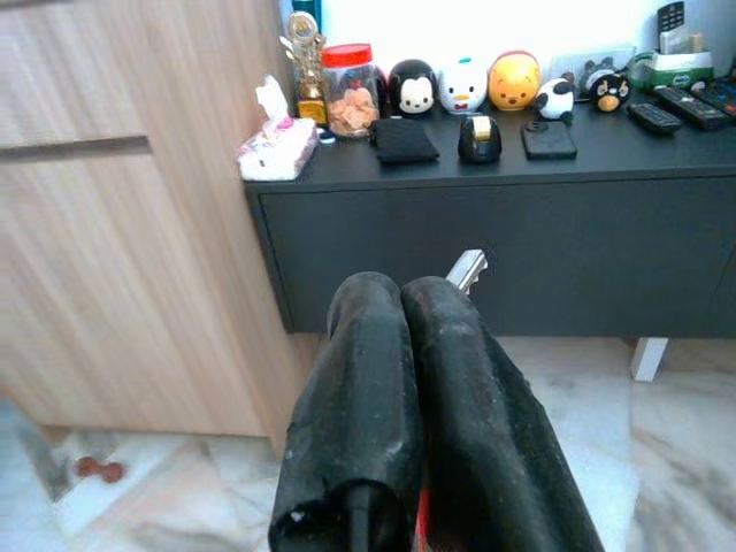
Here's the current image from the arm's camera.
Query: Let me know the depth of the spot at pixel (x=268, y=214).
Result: Estimated at 83.2cm.
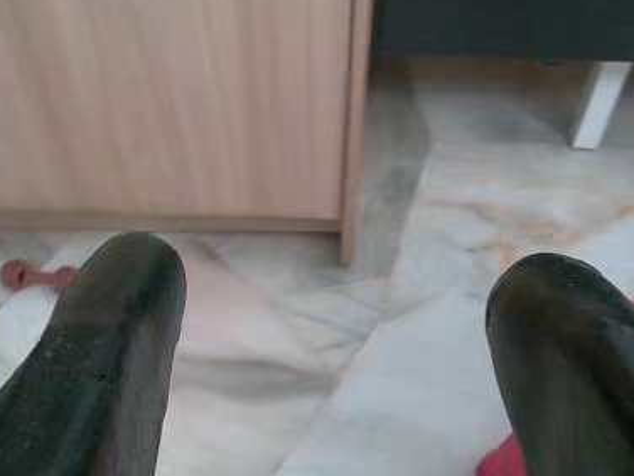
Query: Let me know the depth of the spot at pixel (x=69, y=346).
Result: Estimated at 6.9cm.
